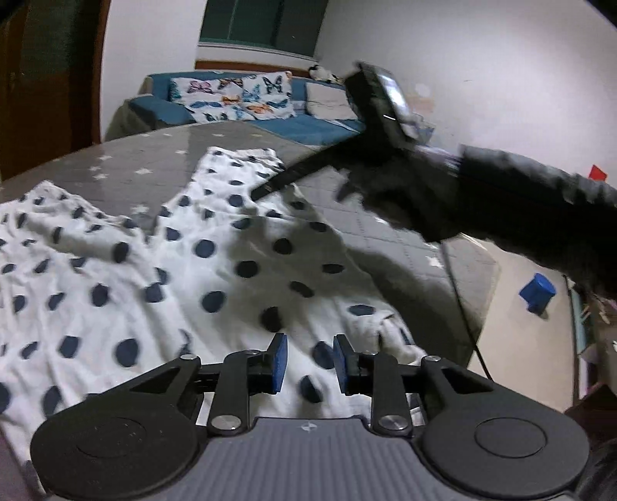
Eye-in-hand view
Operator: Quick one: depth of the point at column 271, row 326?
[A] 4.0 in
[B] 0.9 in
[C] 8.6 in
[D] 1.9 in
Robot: C
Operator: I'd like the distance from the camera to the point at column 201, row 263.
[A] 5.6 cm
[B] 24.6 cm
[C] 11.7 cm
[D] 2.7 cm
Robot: B
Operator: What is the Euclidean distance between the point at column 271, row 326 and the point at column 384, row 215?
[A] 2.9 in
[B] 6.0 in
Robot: B
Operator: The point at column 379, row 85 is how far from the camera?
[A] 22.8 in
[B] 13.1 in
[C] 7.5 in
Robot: C
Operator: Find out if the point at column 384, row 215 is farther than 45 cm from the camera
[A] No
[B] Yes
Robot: A
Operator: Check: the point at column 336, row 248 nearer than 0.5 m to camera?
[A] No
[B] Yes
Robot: B
